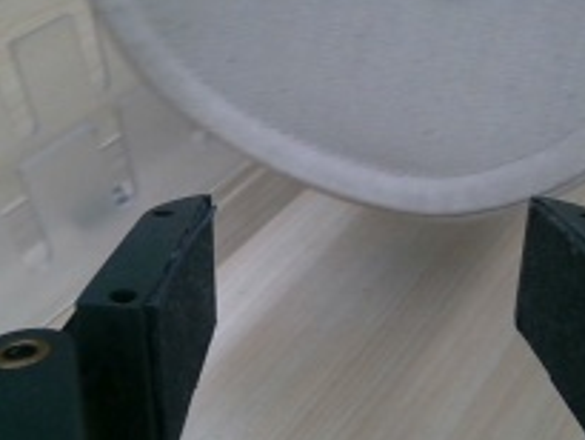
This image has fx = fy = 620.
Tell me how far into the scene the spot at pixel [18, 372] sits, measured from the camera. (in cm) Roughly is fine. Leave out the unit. 7
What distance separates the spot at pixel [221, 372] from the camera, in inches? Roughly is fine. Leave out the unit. 9
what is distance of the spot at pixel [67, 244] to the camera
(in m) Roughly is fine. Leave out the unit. 0.22
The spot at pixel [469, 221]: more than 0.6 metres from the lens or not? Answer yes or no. No
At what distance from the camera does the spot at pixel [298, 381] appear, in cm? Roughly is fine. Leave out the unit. 22
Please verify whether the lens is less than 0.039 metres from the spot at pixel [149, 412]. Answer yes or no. No
